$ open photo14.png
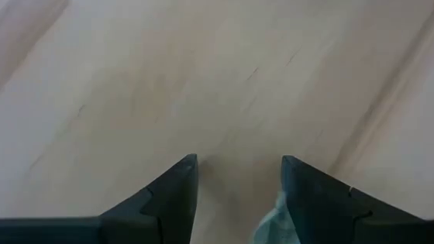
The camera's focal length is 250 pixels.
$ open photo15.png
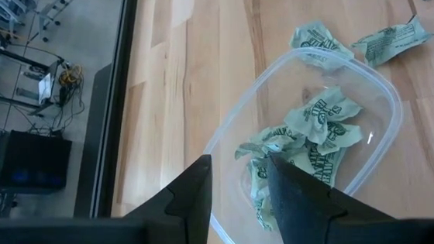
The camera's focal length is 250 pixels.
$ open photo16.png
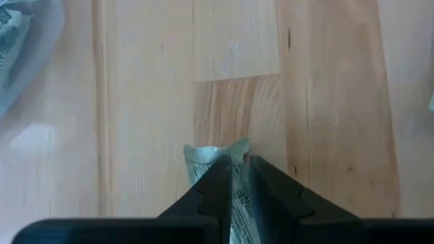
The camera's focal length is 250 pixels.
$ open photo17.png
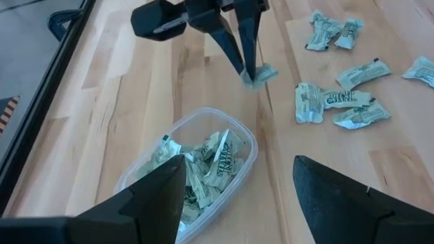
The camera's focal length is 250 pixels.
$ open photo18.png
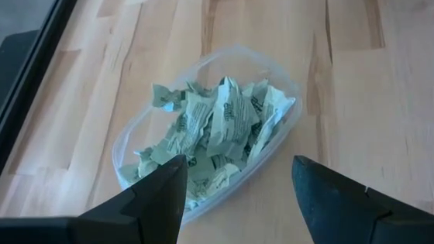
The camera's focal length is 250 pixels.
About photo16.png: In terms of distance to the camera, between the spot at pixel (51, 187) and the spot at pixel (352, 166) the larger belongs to the spot at pixel (51, 187).
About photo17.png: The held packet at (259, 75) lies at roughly 25.3 cm from the camera.
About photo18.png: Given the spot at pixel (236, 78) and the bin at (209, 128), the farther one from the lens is the spot at pixel (236, 78).
